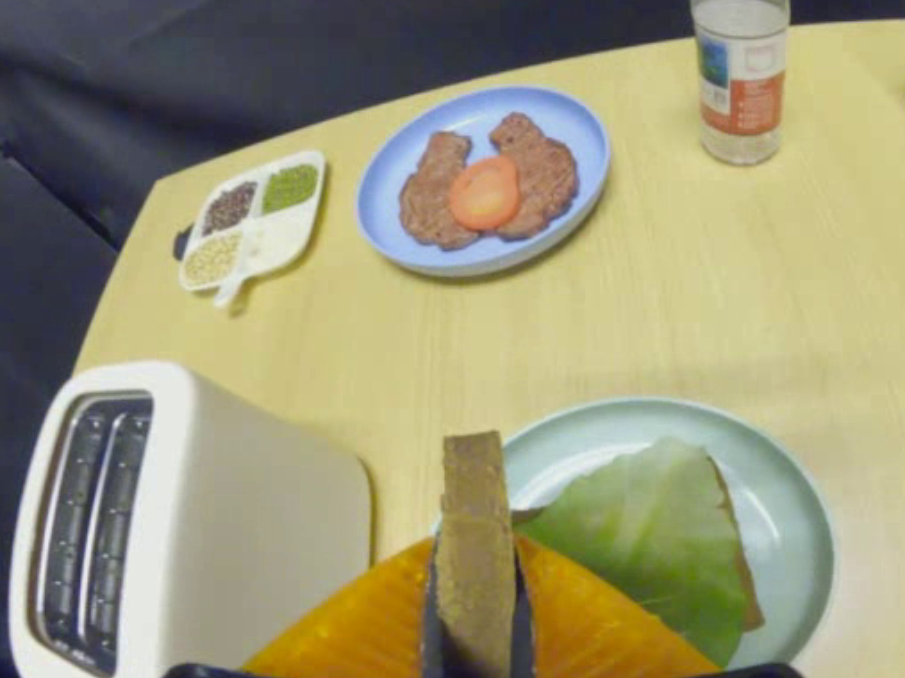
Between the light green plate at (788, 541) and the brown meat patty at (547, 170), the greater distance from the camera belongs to the brown meat patty.
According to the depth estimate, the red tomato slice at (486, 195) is 41.9 centimeters from the camera.
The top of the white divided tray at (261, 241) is 2.1 centimeters above the tabletop.
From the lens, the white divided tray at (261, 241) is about 48.3 centimeters away.
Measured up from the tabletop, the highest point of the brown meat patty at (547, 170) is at 2.1 centimeters.
